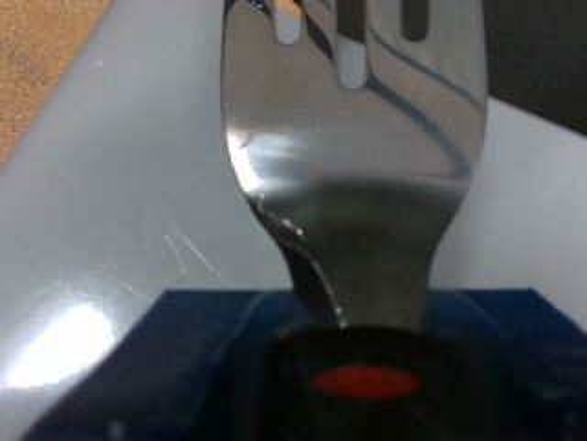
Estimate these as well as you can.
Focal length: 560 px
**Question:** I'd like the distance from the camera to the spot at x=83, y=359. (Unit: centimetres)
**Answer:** About 13.6 cm.

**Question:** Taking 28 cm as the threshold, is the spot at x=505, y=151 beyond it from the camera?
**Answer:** Nope.

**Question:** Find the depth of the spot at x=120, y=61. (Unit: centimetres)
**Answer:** About 16.4 cm.

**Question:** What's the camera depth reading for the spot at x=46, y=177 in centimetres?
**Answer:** About 15.0 cm.

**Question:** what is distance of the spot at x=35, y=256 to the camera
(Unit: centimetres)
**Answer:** About 14.3 cm.

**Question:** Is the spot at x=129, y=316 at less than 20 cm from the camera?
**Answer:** Yep.

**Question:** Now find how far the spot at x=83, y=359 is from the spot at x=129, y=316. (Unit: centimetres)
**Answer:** About 1.4 cm.

